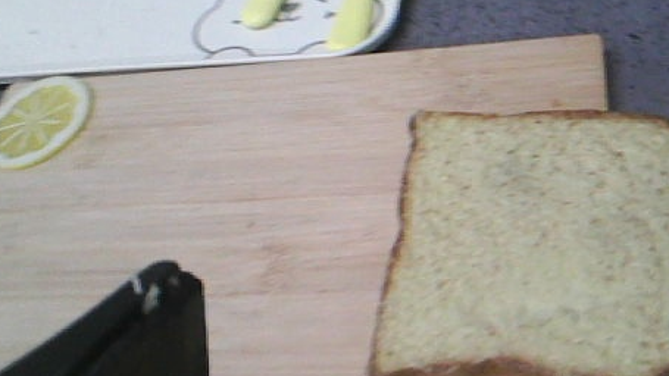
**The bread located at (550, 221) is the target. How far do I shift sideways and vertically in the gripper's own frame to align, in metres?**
It's 0.046 m to the right and 0.067 m down.

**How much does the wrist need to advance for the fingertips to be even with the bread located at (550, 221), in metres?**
It's 0.148 m.

